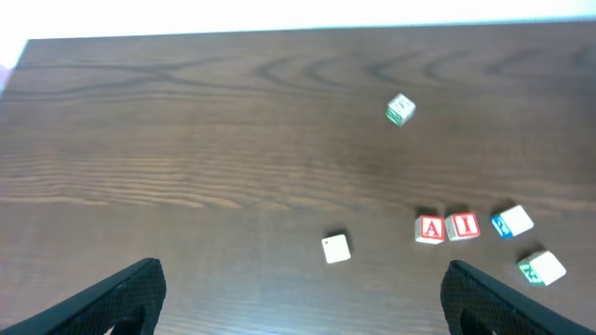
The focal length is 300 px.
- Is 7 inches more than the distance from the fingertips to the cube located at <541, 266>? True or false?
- False
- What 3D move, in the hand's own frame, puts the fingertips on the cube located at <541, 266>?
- Right 11.6 inches, down 7.8 inches, forward 8.1 inches
